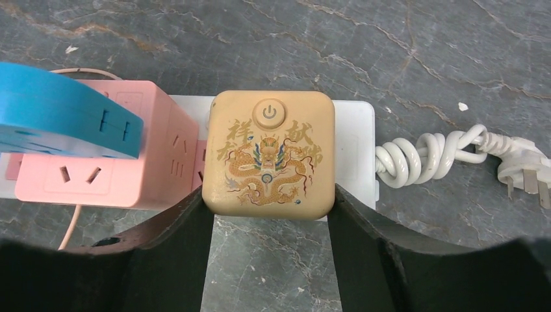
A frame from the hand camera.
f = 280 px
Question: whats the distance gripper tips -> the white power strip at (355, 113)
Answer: around 8 cm

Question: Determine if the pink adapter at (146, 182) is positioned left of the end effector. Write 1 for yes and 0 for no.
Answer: 1

